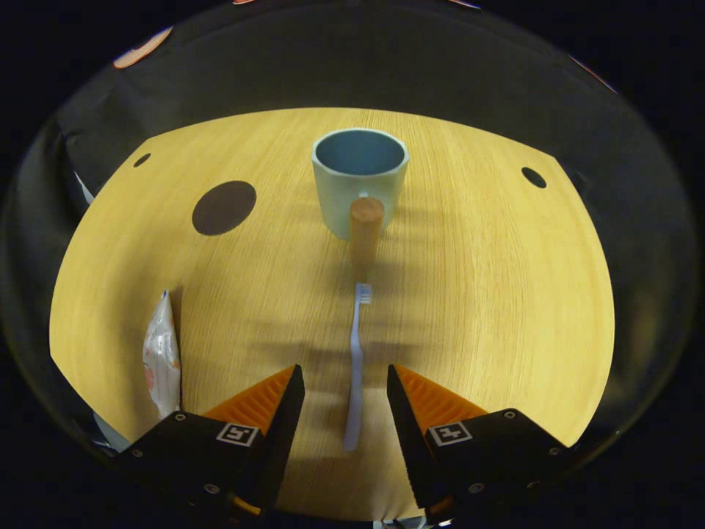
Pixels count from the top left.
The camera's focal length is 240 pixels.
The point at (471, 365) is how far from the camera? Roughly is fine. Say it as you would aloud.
Seventeen centimetres.
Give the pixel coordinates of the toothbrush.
(355, 367)
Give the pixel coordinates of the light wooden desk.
(472, 294)
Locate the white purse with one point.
Not in view.
